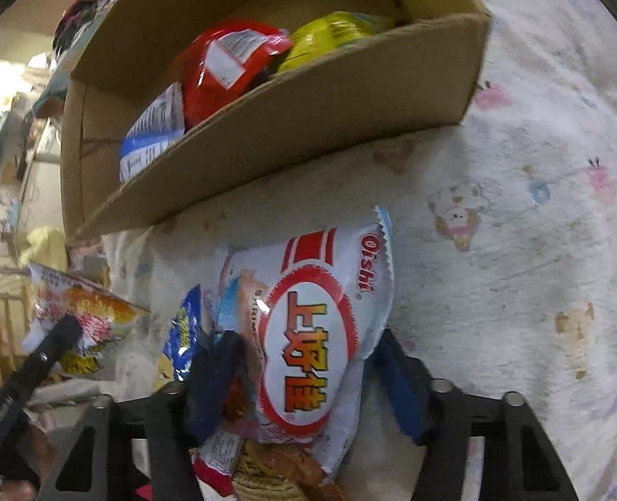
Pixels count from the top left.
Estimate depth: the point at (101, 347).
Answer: 13.7 centimetres
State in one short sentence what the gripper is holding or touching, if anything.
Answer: The gripper's fingers are around a white and red snack bag.
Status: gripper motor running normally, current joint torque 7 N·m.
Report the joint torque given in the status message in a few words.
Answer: 7 N·m
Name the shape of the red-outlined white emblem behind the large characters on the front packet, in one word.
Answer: Oval
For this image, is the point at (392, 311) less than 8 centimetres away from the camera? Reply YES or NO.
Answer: NO
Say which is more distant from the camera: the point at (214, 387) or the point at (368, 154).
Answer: The point at (368, 154)
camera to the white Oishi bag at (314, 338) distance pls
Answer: 8.9 centimetres
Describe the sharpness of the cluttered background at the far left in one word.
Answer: Blurry
